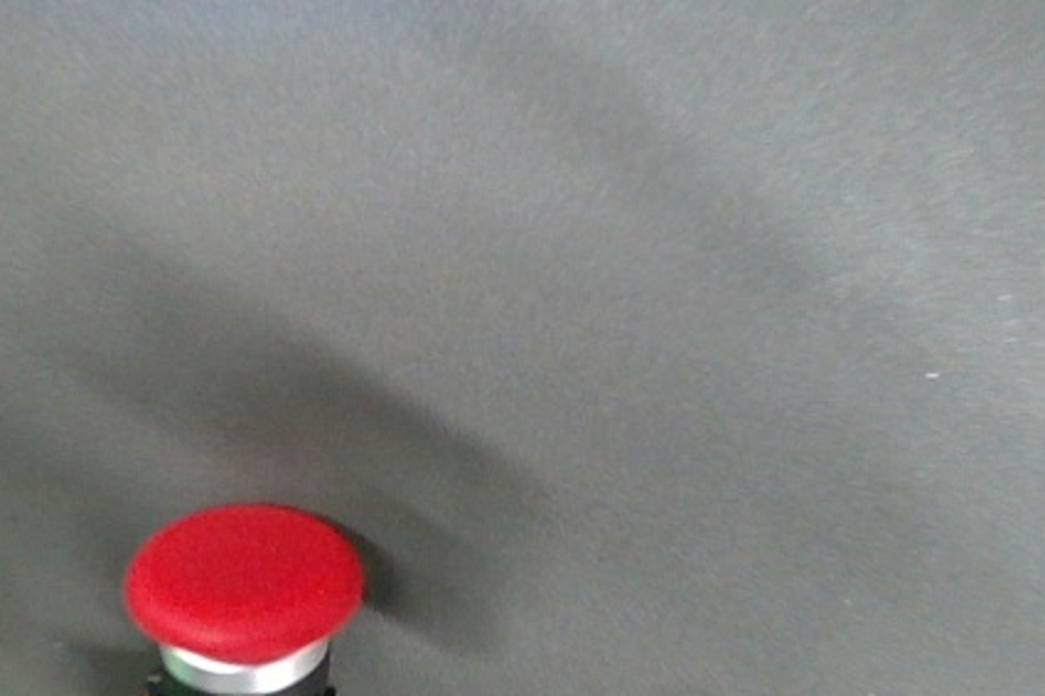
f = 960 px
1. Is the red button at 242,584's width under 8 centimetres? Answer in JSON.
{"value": true}
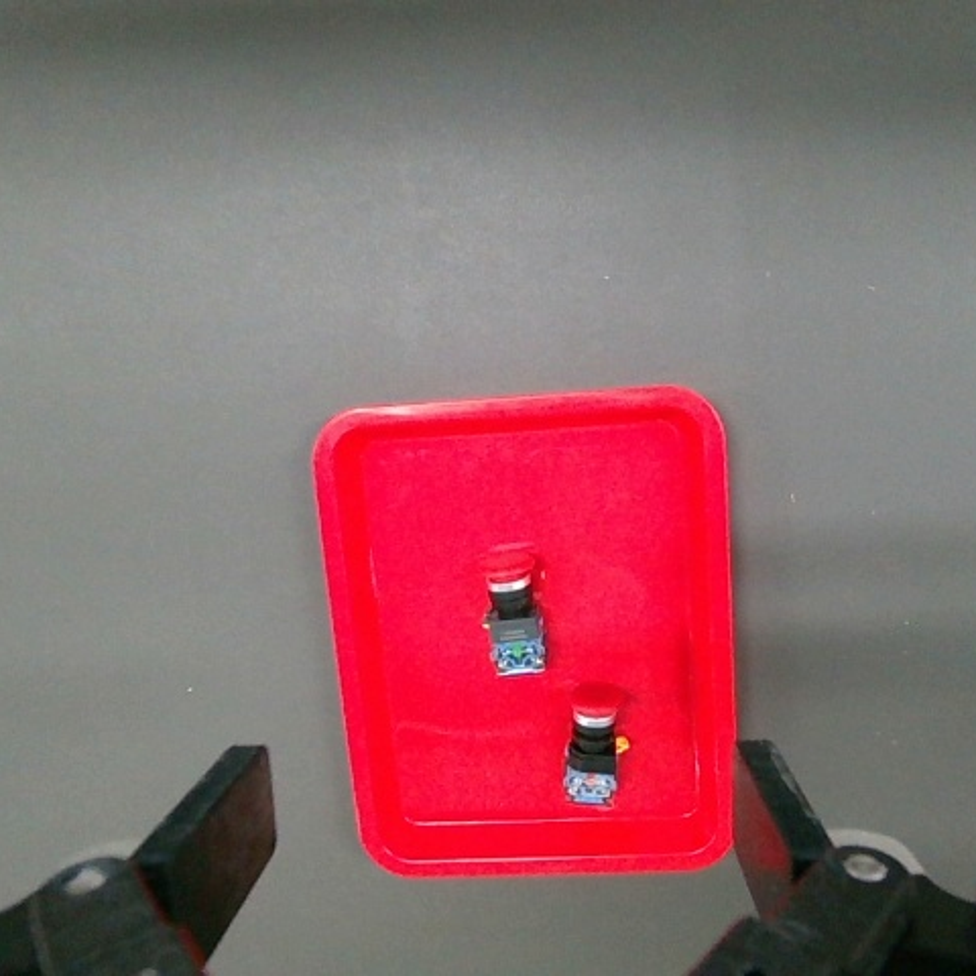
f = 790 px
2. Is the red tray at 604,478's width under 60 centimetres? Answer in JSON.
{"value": true}
